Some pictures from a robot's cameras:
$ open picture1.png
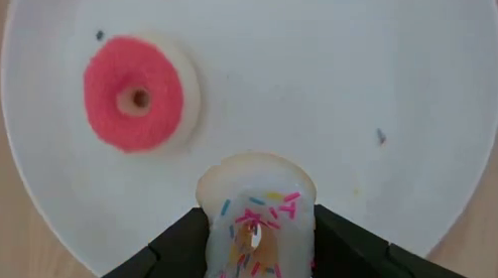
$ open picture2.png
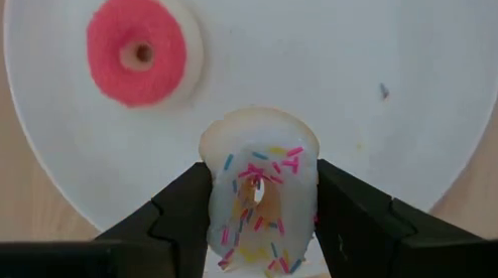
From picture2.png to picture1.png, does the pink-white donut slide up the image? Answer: no
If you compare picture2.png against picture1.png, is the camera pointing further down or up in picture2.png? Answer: down
